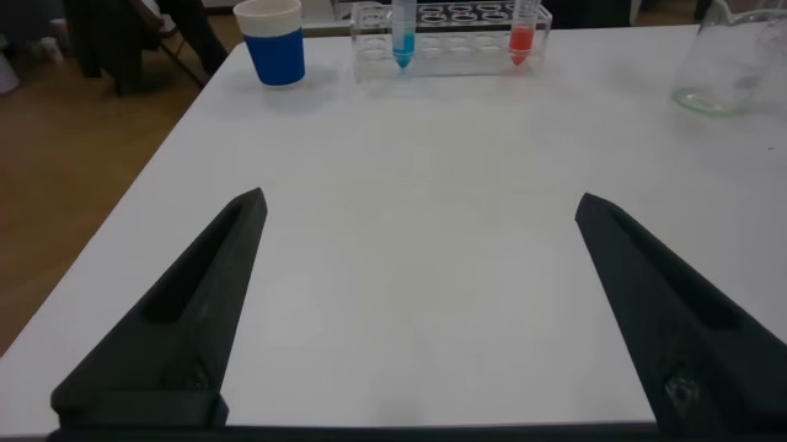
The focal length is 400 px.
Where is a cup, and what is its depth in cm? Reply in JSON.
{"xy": [268, 17], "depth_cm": 42.9}
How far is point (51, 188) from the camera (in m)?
1.564
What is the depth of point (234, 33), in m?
2.842
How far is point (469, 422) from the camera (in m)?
0.211
